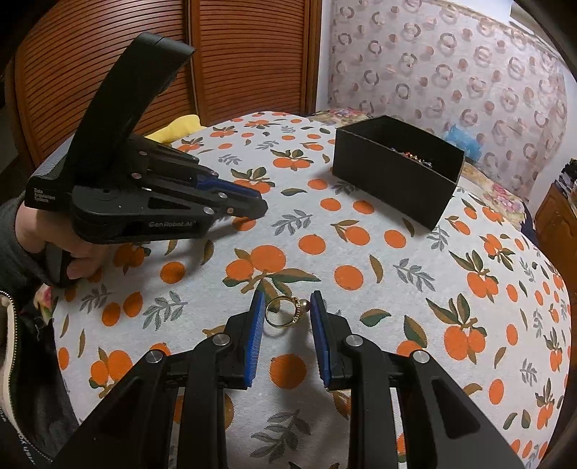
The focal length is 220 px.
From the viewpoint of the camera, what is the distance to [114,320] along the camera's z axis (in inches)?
4.78

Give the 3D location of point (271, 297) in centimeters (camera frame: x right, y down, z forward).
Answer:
(-1.1, 3.5, 14.4)

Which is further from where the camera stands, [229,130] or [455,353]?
[229,130]

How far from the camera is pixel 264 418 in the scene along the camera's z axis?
9.3cm

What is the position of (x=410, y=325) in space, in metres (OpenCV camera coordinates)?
(0.083, 0.055, 0.126)

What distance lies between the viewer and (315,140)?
1.012 feet

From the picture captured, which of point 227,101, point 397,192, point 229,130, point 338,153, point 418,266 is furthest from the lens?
point 227,101

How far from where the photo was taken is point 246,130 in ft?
1.113

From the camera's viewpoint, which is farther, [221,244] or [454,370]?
[221,244]

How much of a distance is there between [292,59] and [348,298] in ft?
4.309

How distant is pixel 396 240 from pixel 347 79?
2.243 metres

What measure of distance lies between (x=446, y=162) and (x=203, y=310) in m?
0.316

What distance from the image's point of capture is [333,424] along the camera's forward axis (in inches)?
3.52

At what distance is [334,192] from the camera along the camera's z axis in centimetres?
21.8

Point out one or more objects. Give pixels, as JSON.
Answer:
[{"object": "gold ring", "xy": [285, 311]}]

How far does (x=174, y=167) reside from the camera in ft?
0.491

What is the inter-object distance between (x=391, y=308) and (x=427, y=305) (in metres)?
0.031

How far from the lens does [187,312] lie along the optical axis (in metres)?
0.133
